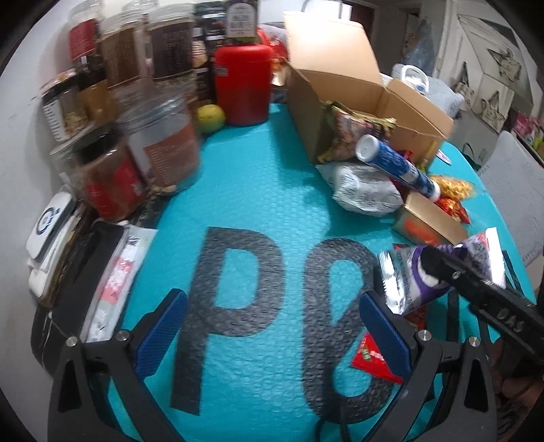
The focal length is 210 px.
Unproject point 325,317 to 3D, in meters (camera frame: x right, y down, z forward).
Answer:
(0.044, 0.071, 0.155)

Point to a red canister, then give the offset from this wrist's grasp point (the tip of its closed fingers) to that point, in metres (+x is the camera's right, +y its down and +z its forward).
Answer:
(245, 85), offset (-0.042, -0.273, 0.152)

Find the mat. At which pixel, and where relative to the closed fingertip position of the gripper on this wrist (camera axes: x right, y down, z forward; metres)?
(258,190), offset (-0.014, -0.080, 0.111)

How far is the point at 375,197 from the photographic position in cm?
18.7

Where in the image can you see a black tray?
(85, 269)

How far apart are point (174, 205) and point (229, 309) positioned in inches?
5.51

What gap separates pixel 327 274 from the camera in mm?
179

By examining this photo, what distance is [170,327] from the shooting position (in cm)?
8.4

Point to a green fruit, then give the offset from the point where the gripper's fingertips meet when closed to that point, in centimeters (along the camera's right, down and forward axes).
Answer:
(211, 117), offset (-9.9, -22.2, 17.1)

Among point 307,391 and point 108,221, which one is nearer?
point 307,391

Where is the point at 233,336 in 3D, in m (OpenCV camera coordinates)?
(-0.029, 0.080, 0.142)

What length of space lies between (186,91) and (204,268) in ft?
0.725

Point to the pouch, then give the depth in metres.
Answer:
[403, 278], 0.127 metres

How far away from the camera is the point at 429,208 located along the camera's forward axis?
0.615 feet

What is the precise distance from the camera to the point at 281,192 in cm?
24.1

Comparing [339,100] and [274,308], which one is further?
[339,100]

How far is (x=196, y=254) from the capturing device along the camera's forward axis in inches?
7.34

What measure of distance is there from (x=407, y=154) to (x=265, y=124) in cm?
25.5

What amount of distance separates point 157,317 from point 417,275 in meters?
0.162

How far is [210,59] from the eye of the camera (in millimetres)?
284

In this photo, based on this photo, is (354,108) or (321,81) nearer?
(321,81)

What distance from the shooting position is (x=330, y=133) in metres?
0.231
